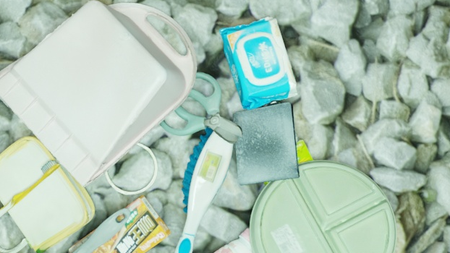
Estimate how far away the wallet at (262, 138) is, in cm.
103.9
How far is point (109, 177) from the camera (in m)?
1.063
